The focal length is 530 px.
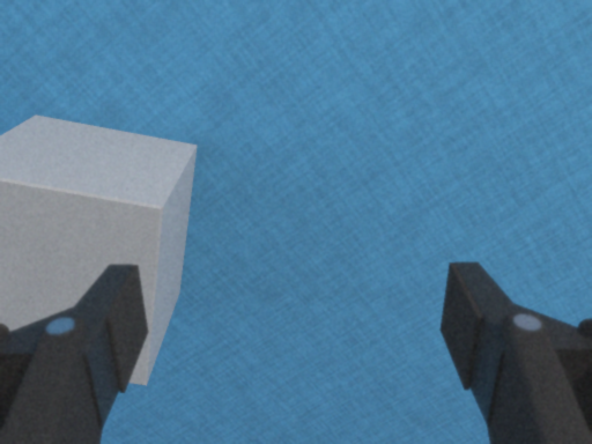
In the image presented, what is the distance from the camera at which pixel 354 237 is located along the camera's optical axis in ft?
0.85

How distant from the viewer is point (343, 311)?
0.908ft

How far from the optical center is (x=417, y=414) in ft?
1.01

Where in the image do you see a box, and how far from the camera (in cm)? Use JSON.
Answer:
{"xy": [91, 220], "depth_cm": 17.9}

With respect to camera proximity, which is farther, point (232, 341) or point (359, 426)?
point (359, 426)

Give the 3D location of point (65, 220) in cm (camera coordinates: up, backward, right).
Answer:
(0.1, -17.9, -7.7)

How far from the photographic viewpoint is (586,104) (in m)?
0.23

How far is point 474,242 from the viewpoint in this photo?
259 millimetres

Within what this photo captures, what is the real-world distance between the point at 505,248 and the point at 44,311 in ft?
0.67

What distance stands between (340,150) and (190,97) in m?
0.07

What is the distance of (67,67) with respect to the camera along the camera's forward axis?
0.22m

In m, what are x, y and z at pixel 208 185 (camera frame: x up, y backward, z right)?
(0.017, -0.246, -0.040)

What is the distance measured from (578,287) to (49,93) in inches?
10.48

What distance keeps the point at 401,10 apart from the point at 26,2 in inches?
5.88

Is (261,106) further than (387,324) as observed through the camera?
No

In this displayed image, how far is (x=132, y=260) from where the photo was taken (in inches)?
7.33

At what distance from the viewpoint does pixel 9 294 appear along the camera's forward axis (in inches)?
7.58

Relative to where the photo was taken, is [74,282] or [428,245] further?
[428,245]
